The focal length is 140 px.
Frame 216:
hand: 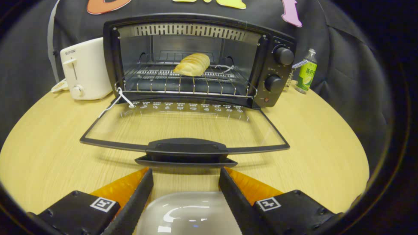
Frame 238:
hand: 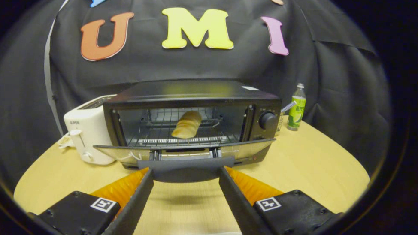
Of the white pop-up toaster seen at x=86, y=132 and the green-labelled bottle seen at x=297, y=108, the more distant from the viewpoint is the green-labelled bottle.
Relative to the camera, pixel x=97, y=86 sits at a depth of 19 inches.
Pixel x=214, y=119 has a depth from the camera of 17 inches.
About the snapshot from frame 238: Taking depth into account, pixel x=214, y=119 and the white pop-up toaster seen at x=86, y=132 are 14 inches apart.
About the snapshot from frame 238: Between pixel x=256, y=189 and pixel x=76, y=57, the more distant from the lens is pixel x=76, y=57.
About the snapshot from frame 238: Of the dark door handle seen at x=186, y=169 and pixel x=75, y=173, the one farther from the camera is pixel x=75, y=173.
